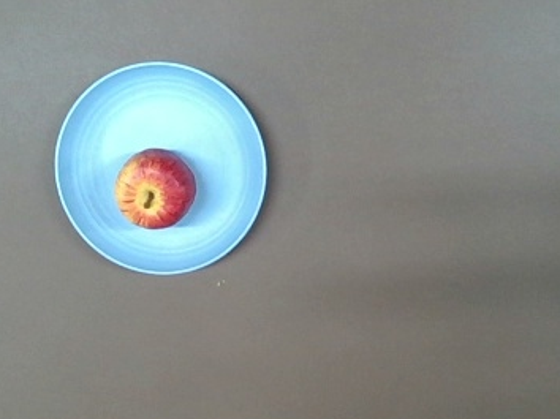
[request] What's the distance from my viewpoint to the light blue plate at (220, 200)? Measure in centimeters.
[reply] The depth is 59.7cm.
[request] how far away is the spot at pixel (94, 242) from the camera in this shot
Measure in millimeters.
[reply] Maybe 593mm.
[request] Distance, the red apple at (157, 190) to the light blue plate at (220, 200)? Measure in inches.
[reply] About 3.0in.
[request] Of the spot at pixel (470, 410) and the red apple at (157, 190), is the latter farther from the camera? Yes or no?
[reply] no
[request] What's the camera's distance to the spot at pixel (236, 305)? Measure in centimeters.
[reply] It's 62.1cm away.
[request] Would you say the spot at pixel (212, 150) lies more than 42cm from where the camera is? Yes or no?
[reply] yes
